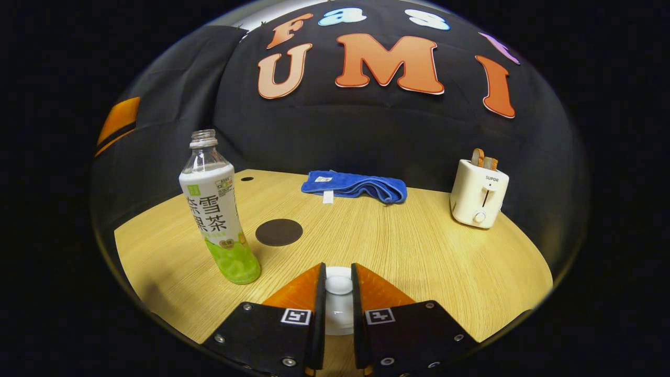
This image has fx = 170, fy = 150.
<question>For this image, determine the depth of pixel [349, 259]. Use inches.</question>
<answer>8.8in</answer>
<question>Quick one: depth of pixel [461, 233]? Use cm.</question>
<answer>26.9cm</answer>
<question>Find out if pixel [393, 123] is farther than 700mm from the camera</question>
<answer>no</answer>
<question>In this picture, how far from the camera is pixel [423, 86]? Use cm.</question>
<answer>34.1cm</answer>
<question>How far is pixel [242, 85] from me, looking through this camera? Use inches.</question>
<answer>21.1in</answer>
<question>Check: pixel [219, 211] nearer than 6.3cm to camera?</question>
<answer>no</answer>
